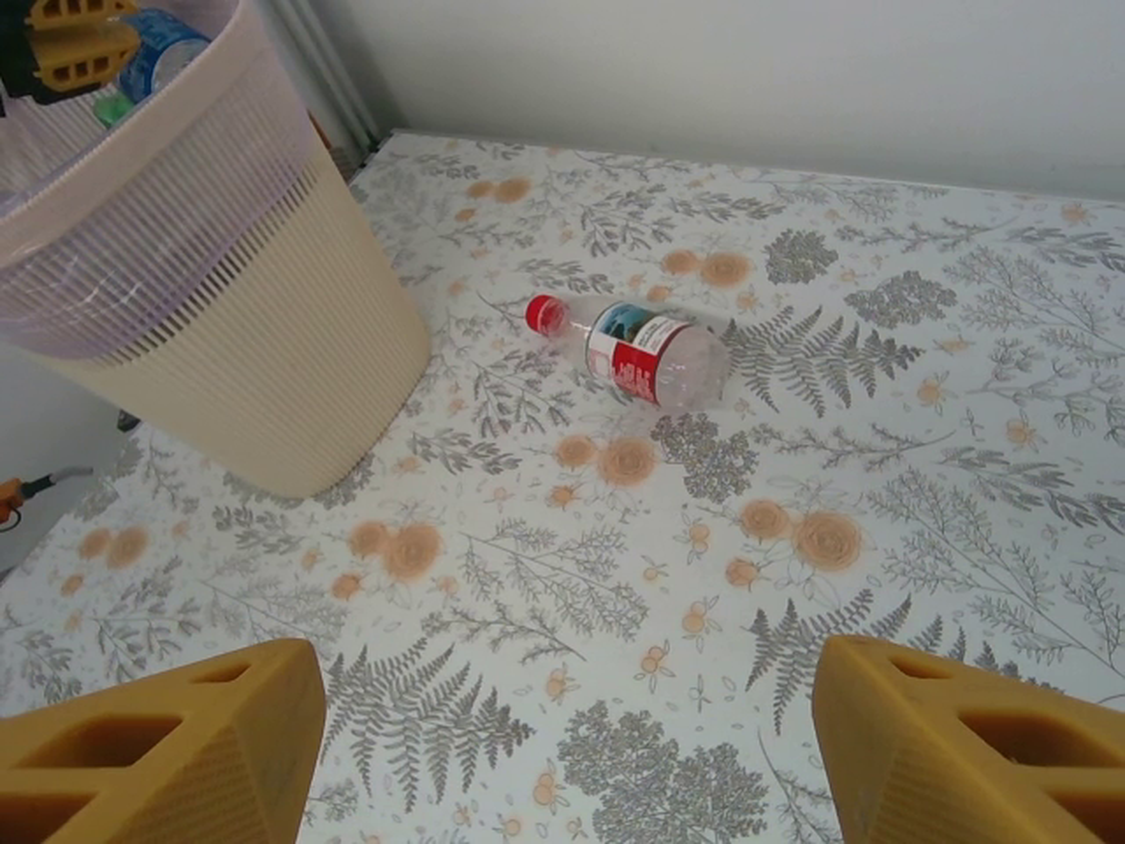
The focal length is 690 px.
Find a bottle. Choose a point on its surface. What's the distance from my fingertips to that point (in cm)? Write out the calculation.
Where the fingertips would meet: pixel (568, 673), depth ≈ 9.4 cm
Bottle: pixel (665, 361), depth ≈ 46.5 cm
Ahead = object depth - fingertip depth = 46.5 - 9.4 = 37.1 cm
Right of the fingertips ≈ 6.7 cm
Down from the fingertips ≈ -7.4 cm
Straight-line distance = sqrt(ahead^2 + right^2 + down^2) = sqrt(37.1^2 + 6.7^2 + (-7.4)^2) = 38.4 cm
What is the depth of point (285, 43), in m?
0.783
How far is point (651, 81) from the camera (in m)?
0.679
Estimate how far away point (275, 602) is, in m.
0.527
